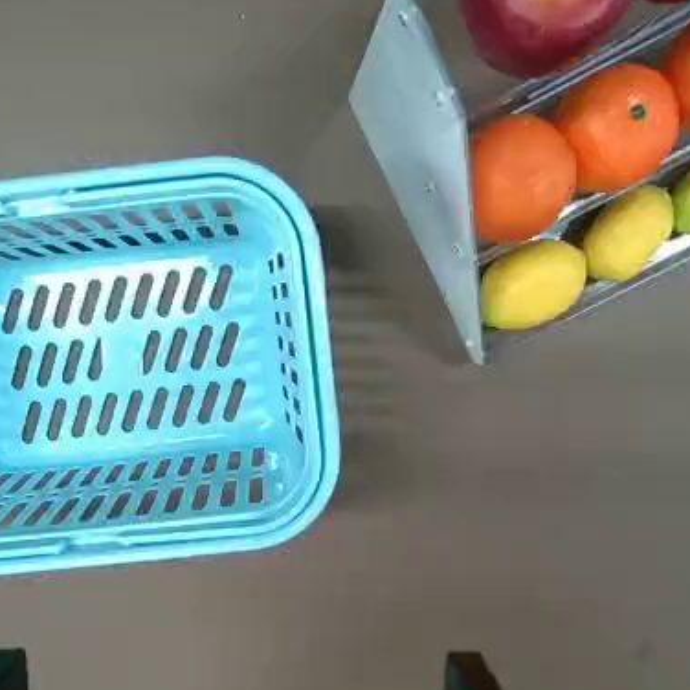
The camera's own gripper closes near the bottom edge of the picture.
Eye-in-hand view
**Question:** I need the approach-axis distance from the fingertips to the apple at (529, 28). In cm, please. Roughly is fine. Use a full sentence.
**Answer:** The forward distance from the fingertips along the approach axis to the apple at (529, 28) is 19 cm.

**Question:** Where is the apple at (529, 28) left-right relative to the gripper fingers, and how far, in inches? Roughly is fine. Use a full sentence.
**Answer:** The off-center distance of the apple at (529, 28) from the gripper centerline is 5 in to the right.

